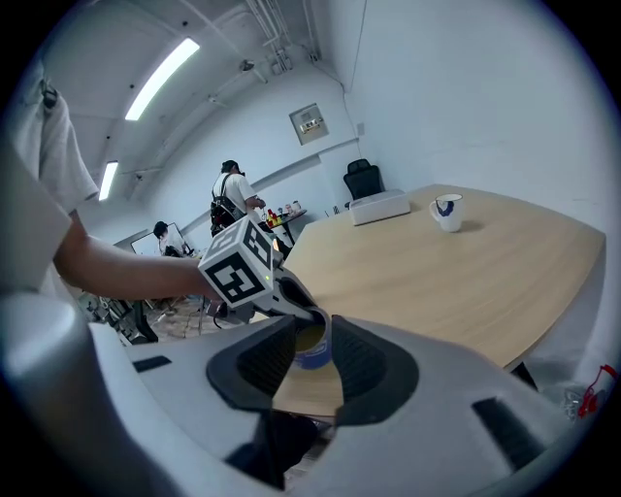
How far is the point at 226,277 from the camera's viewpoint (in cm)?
15.1

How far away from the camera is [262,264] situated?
0.551ft

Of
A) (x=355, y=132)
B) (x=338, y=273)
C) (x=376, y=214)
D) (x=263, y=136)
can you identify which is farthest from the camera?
(x=263, y=136)

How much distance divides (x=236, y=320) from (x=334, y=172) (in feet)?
7.703

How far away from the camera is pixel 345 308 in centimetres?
26.7

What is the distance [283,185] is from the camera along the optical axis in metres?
2.346

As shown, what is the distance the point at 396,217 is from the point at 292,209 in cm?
194.3

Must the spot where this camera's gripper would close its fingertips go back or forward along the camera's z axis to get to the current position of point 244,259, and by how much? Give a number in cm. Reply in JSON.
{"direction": "forward", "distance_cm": 4.0}

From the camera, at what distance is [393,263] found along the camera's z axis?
0.327 metres

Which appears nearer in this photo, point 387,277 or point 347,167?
point 387,277

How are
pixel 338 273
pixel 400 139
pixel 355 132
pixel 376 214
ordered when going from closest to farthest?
pixel 338 273, pixel 376 214, pixel 400 139, pixel 355 132

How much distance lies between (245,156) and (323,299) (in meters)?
2.767

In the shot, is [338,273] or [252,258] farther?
[338,273]

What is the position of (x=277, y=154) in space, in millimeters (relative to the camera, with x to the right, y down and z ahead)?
(-553, -1462, 2128)

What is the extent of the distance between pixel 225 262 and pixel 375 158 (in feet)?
7.610

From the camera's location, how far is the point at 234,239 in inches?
5.91

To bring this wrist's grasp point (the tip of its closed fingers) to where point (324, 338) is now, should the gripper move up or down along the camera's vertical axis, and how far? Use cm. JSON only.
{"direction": "down", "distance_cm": 7.3}

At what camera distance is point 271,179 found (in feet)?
7.626

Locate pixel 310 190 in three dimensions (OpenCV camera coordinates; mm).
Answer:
(-18, -886, 2311)

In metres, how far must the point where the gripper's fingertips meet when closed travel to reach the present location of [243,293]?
0.091

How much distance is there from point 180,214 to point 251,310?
13.906 feet

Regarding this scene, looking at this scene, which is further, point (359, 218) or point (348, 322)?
point (359, 218)

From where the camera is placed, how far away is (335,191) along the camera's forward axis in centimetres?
225.4

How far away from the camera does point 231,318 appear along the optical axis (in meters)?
0.200

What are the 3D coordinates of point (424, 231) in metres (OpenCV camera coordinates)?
(0.345, -0.041, 0.384)

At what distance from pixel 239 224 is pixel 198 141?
3.572 m

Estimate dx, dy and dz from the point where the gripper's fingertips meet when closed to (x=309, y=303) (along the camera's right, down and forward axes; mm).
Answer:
(1, 55, 152)
